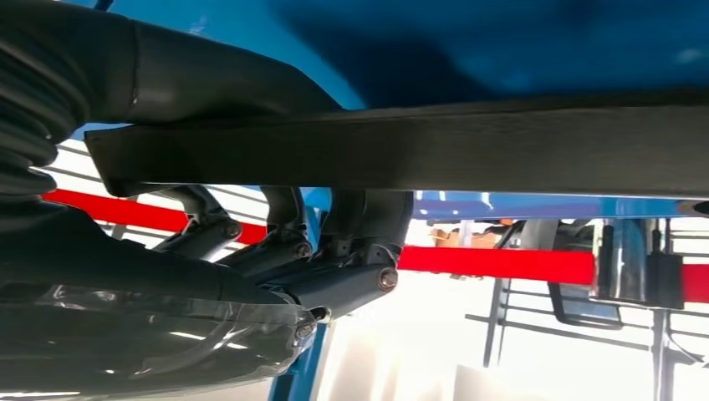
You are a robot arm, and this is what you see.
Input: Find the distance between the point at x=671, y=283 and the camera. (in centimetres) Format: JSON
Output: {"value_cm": 43.7}
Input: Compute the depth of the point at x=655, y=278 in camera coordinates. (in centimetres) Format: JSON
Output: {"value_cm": 44.3}
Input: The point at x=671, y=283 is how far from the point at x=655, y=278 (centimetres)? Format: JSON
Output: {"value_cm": 1.7}
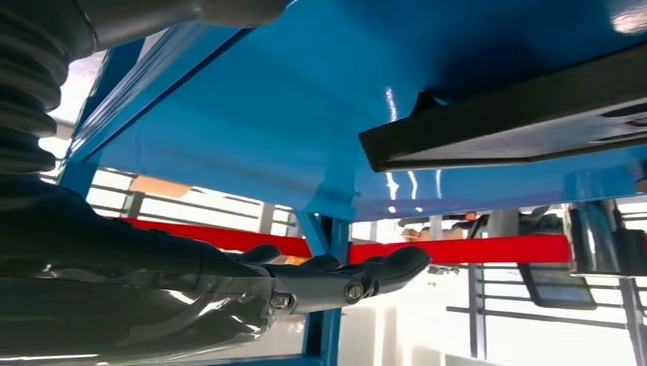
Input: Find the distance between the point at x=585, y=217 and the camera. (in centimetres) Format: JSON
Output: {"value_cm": 49.9}
